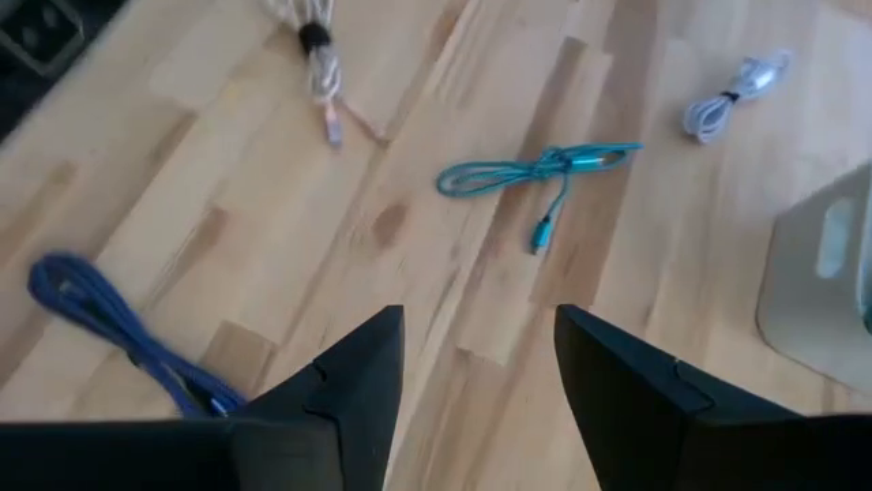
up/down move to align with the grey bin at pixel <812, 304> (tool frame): 0.077m down
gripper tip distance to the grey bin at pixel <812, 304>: 0.279m
